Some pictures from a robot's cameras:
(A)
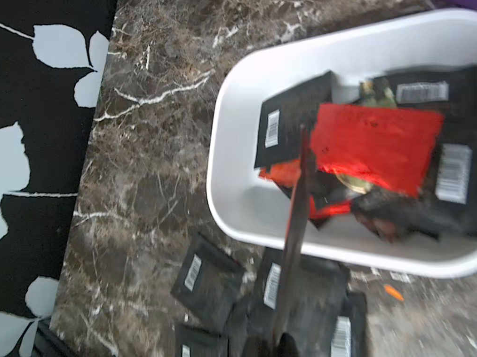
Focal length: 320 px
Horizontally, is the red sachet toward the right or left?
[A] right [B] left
A
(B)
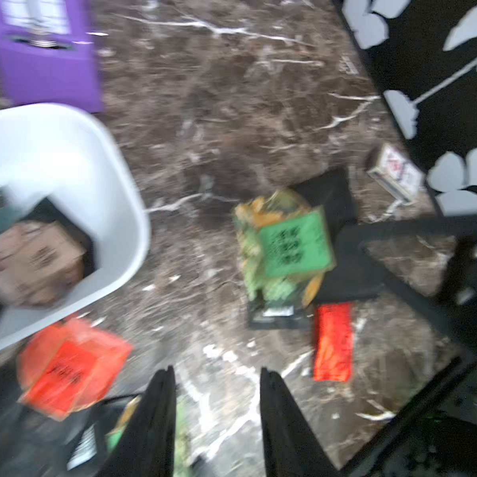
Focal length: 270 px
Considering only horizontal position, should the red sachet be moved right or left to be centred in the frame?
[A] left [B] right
B
